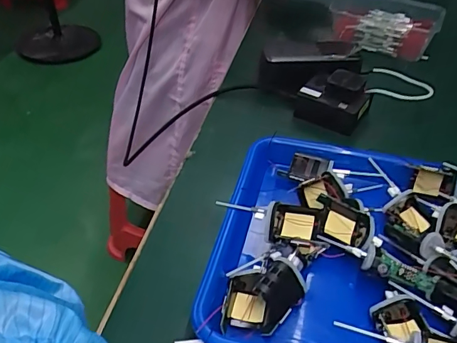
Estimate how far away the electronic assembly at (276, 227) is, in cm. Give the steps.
Opposite edges: (216, 202), (317, 232)
Actual span ~ 9.0 cm
Span in pixels = sqrt((317 - 216)**2 + (232 - 202)**2) = 105 px
Focal length ~ 450 px
Depth = focal length * actual span / span in pixels = 450 * 9.0 / 105 = 38.6 cm
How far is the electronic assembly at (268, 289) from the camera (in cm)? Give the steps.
Opposite edges: (226, 293), (305, 293)
Actual span ~ 6.1 cm
Span in pixels = 305 - 226 = 79 px
Depth = focal length * actual span / span in pixels = 450 * 6.1 / 79 = 34.7 cm
